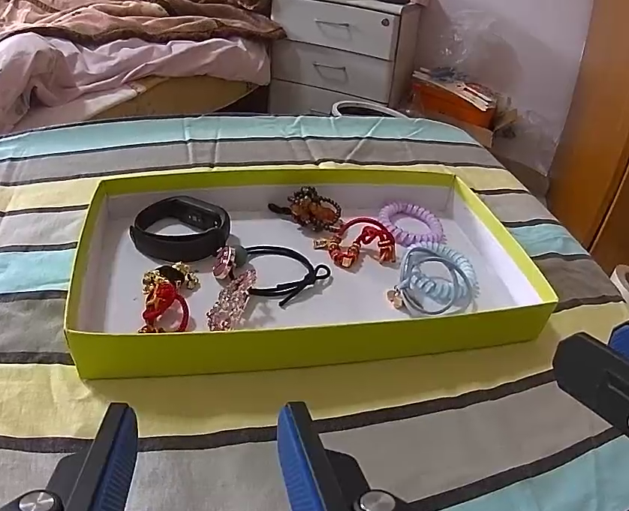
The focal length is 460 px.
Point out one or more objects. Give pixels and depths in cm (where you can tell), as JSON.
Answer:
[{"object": "black wristband", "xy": [179, 226]}, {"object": "pink sparkly clip", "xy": [232, 296], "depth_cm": 25.8}, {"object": "black hair tie", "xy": [288, 272]}, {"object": "lilac spiral tie", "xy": [412, 221]}, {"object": "red knotted bracelet", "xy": [359, 240]}, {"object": "pale blue spiral tie", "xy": [438, 285]}]

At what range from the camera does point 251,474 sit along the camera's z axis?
0.183m

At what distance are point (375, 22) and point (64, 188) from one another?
1.121 m

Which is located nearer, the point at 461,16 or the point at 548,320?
the point at 548,320

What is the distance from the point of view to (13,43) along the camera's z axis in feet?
2.139

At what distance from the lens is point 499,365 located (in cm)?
25.6

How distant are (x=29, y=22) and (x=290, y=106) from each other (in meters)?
1.095

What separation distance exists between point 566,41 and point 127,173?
5.458 ft

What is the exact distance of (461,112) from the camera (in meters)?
1.473

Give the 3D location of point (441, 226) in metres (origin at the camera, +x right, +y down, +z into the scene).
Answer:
(0.099, -0.023, 0.348)

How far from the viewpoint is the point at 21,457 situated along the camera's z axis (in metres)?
0.161

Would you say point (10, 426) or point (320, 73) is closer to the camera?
point (10, 426)

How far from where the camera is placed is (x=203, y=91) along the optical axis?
114.7cm

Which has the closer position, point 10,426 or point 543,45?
point 10,426

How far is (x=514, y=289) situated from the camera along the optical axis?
303mm

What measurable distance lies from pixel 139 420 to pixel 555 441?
22.0cm

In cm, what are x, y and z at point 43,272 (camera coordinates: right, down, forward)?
(-17.1, 0.9, 25.8)

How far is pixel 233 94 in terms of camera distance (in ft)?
4.218
